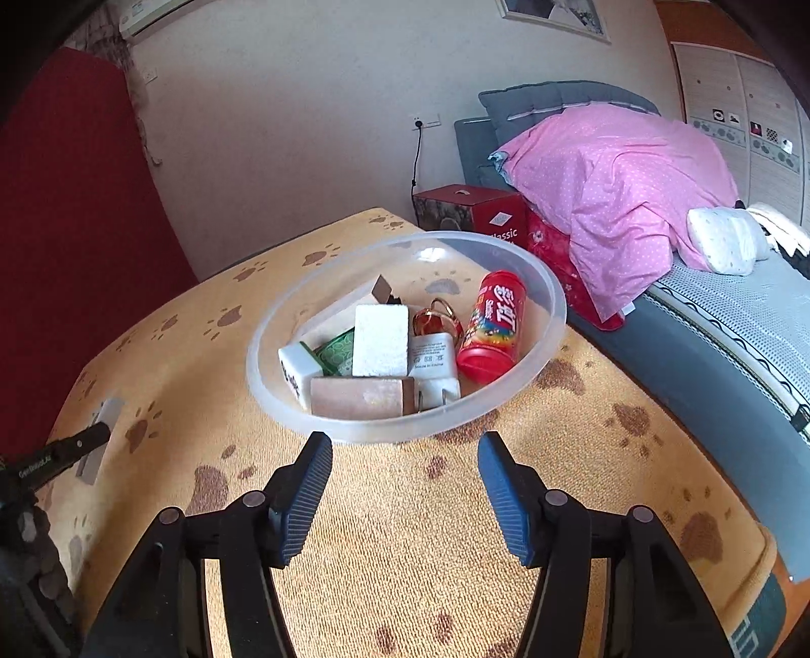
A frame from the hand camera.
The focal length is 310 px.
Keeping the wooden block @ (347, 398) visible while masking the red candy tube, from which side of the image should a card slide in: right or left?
Right.
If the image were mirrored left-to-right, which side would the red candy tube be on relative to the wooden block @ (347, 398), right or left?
Left.
